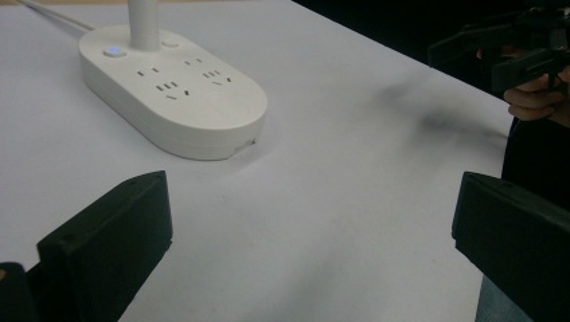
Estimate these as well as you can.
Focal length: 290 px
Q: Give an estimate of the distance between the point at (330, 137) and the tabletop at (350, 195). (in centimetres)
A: The distance is about 7.3 centimetres.
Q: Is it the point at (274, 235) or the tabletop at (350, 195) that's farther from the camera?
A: The tabletop at (350, 195) is further away.
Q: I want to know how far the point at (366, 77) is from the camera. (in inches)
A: I'd estimate 16.7 inches.
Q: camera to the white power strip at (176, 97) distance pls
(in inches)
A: I'd estimate 8.4 inches.
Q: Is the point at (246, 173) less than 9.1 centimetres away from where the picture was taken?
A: No
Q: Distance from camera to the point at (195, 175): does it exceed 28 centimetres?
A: No
